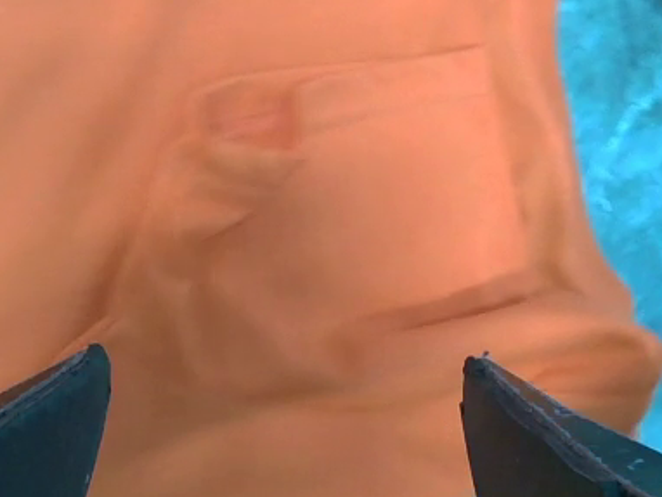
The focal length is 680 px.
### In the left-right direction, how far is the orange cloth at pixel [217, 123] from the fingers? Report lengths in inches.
Left by 1.0 inches.

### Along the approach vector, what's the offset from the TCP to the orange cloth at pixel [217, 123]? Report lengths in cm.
10.4 centimeters.

